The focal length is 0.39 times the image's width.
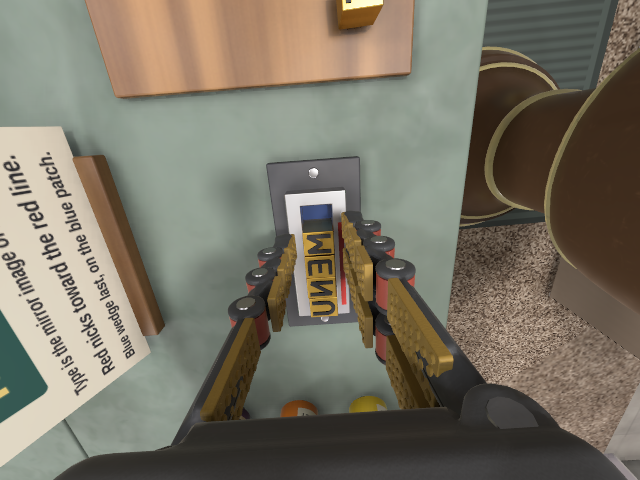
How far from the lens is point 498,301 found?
4.050 feet

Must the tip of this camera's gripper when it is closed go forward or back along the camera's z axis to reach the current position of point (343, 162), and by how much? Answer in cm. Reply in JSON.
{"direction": "forward", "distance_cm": 2.9}

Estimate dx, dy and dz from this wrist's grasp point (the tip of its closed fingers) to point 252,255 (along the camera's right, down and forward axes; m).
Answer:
(-0.059, 0.003, 0.065)

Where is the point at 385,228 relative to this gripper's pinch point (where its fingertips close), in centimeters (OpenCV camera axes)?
(5.5, -2.0, 5.7)

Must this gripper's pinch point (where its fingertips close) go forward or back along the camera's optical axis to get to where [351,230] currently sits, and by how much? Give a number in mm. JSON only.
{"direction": "back", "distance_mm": 24}

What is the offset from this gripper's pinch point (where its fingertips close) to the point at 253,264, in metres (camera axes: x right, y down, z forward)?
(-0.059, 0.011, 0.068)

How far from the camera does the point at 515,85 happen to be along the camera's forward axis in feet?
2.223

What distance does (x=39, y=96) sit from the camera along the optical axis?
18.6cm

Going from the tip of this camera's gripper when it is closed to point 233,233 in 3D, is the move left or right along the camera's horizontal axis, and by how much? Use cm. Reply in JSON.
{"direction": "left", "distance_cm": 7.3}

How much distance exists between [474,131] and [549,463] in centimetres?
74.4

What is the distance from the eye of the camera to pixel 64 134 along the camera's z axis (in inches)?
7.23

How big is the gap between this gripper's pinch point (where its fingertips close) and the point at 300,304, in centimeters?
7.6

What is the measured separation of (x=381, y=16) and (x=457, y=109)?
3.15 inches

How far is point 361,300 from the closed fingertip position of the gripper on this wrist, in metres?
0.049

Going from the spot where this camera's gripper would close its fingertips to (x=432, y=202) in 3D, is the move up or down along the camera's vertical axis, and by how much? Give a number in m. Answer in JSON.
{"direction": "up", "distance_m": 0.041}

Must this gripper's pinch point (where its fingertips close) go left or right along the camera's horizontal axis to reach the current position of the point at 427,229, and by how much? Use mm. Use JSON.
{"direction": "right", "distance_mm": 91}

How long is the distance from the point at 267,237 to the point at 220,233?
0.039 m

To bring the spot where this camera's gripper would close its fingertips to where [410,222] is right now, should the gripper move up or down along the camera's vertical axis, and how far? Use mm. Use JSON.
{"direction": "up", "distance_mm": 25}

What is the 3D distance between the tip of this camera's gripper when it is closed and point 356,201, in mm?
63

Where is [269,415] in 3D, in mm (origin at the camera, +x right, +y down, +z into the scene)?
(-58, 203, 309)
